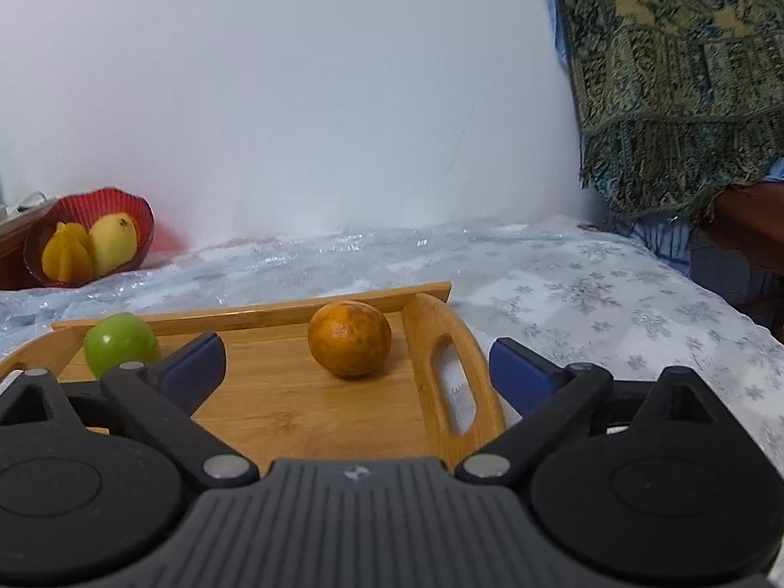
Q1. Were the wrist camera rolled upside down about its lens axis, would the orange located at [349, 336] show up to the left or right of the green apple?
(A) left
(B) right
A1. A

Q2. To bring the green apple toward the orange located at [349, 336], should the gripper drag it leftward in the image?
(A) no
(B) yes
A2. A

